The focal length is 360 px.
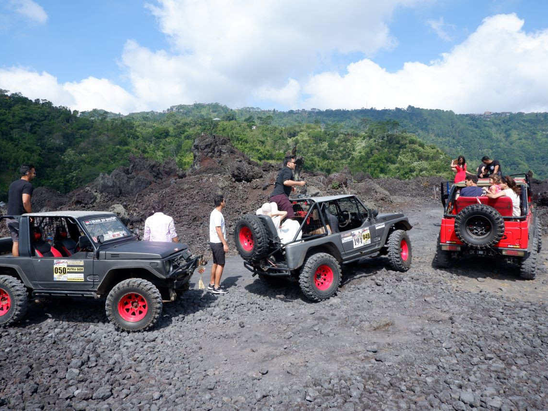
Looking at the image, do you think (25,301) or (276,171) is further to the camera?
(276,171)

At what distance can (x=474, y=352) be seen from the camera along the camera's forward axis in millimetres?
4189

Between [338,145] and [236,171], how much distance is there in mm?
50829

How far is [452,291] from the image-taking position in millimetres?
6275

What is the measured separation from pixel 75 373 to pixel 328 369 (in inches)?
116

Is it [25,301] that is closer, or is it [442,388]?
[442,388]

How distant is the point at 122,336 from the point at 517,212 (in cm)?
725

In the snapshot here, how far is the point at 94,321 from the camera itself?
19.1 feet

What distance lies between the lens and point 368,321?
532 cm

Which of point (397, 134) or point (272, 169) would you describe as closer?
point (272, 169)

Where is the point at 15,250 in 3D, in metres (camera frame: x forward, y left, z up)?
(5.84, 4.19, -0.73)

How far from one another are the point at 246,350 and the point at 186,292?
2.66 m

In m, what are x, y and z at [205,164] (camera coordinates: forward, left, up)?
(24.56, 4.64, 2.81)

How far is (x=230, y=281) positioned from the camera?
8244 mm

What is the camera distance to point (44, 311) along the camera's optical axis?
6178mm

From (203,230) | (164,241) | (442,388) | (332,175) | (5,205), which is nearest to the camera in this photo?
(442,388)

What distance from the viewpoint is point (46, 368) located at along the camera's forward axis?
14.2 feet

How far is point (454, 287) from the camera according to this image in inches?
257

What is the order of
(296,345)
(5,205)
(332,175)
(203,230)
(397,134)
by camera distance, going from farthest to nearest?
(397,134)
(332,175)
(5,205)
(203,230)
(296,345)

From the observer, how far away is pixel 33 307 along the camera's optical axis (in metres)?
6.27

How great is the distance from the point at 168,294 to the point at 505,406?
4617 millimetres

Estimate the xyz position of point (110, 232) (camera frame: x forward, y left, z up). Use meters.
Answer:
(6.10, 2.77, -0.45)

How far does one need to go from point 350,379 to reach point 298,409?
2.31 ft
